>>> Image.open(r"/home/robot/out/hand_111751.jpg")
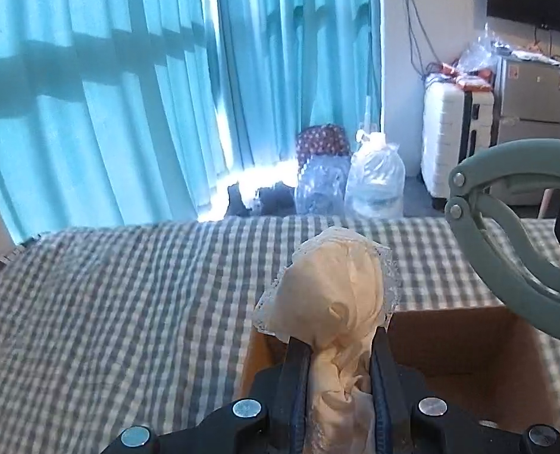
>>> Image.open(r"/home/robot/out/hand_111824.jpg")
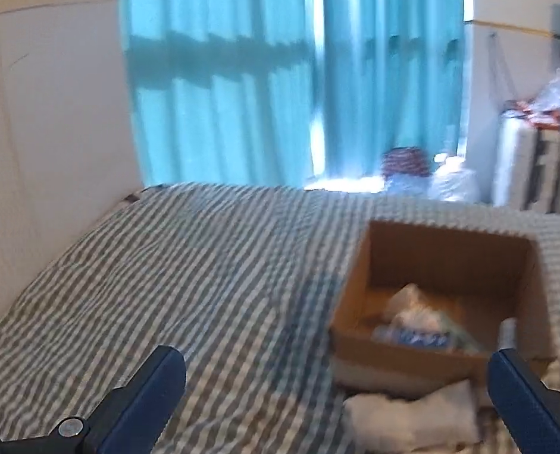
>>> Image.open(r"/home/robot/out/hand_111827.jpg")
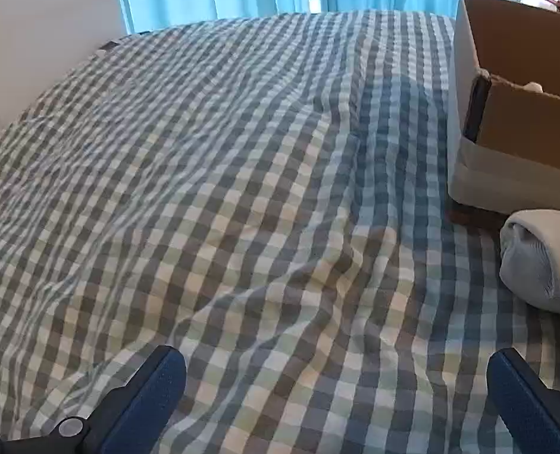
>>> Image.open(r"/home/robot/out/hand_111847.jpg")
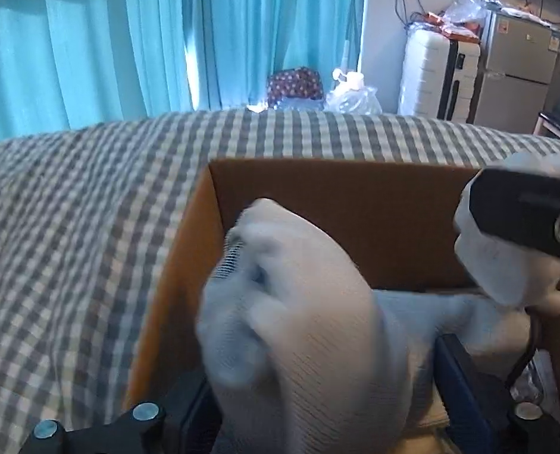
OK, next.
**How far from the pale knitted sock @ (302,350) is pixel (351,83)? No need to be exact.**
Approximately 56 in

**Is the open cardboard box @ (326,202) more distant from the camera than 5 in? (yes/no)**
Yes

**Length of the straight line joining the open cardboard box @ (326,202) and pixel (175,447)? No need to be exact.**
Approximately 5 in

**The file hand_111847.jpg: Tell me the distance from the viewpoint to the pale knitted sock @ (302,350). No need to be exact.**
Approximately 3 in

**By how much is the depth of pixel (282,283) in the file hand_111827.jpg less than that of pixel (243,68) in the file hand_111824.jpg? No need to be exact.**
45 in

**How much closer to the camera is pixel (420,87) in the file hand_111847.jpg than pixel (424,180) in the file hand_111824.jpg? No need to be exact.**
20 in

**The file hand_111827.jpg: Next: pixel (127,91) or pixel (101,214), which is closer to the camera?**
Pixel (101,214)

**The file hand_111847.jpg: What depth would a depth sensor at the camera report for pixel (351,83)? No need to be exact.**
Approximately 53 in

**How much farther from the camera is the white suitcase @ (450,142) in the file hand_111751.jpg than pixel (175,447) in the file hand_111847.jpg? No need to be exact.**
59 in

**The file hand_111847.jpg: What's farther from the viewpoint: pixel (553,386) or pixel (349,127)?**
Pixel (349,127)

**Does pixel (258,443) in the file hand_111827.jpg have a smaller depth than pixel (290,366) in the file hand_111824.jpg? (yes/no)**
Yes

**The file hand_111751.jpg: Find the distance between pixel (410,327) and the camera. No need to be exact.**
Approximately 10 in

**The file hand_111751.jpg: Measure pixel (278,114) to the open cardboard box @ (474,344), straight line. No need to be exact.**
Approximately 80 in

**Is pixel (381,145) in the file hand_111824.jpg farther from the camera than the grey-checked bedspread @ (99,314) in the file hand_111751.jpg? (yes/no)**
Yes

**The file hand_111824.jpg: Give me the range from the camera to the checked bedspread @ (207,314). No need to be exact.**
Approximately 19 in

